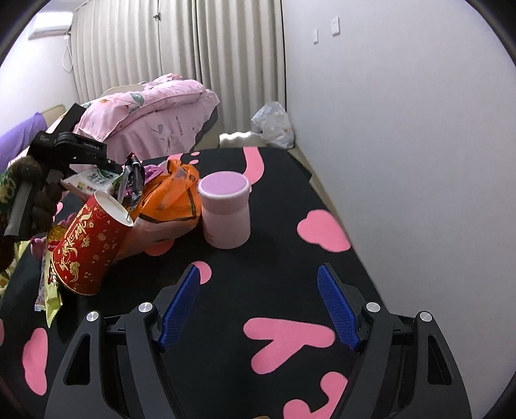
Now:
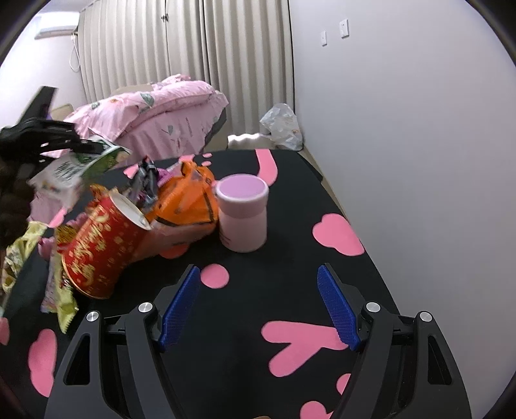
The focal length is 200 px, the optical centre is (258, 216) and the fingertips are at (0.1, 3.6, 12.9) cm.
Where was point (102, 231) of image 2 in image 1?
[86, 228]
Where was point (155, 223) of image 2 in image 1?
[138, 220]
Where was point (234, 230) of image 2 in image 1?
[216, 227]
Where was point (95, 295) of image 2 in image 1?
[81, 291]
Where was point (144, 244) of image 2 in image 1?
[128, 240]
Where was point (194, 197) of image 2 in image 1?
[178, 194]
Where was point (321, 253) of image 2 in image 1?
[305, 250]
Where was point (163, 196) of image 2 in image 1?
[148, 193]
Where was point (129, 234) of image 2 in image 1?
[112, 231]
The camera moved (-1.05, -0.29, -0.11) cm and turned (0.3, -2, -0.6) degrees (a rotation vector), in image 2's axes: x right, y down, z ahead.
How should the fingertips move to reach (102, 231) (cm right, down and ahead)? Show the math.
In image 1: (86, 228)
Lens distortion: too large to triangulate
Estimated depth ≈ 12.4 cm
Right of the camera ≈ -12.5 cm
Down from the camera ≈ 1.2 cm
From the fingertips = (right, down, depth) - fingertips = (-12.5, 1.2, 12.4) - (0.1, 3.6, 12.9) = (-12.6, -2.4, -0.5) cm
Between the fingers? no
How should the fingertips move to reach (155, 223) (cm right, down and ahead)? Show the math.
In image 1: (138, 220)
Lens distortion: too large to triangulate
Estimated depth ≈ 16.4 cm
Right of the camera ≈ -9.3 cm
Down from the camera ≈ 0.7 cm
From the fingertips = (right, down, depth) - fingertips = (-9.3, 0.7, 16.4) - (0.1, 3.6, 12.9) = (-9.4, -2.9, 3.5) cm
Between the fingers? no
